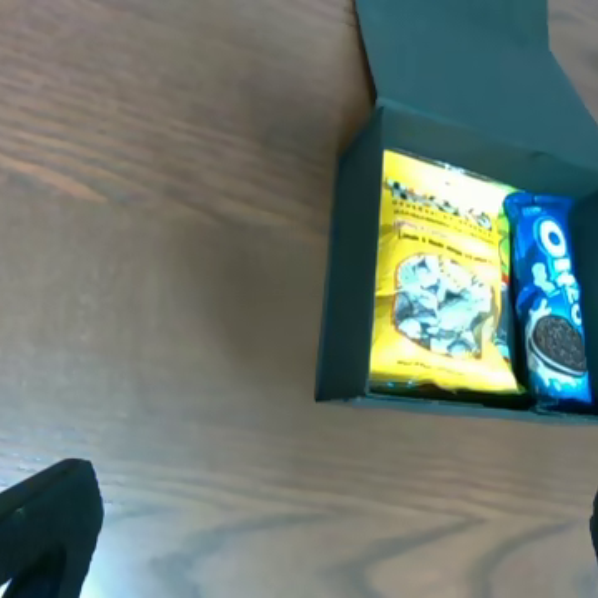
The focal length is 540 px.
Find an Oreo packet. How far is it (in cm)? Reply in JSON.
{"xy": [547, 306], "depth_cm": 39.0}
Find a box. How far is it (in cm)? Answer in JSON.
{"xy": [480, 110], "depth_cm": 37.4}
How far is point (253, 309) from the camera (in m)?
0.36
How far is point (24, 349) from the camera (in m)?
0.31
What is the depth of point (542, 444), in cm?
41.7
